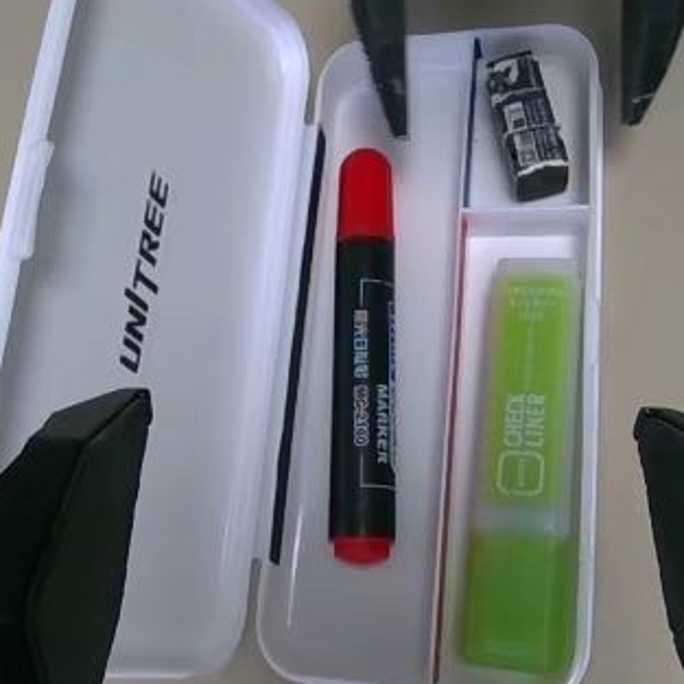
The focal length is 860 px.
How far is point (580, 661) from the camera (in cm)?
21.4
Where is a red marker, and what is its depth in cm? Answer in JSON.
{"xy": [366, 344], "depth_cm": 24.3}
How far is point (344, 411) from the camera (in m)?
0.239
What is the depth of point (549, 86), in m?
0.261
